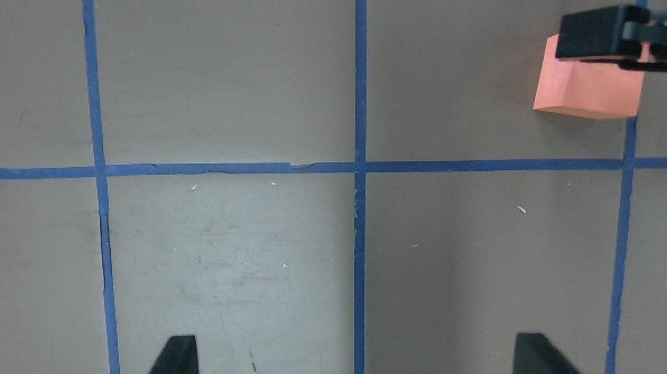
Prompt: Relative to the gripper, how far over to the left or right is the orange block? A rough figure will do. Tell me briefly.
Response: Roughly 19 cm right for the orange block.

Prompt: Would a 49 cm advance of the TCP along its approach vector fall short of the orange block?
Response: No

Prompt: Vertically, in the gripper's view, how far is the orange block from the jaws' center line? A rough figure will do. Answer in a sentence.
Response: That's 8 cm up, gripper frame.

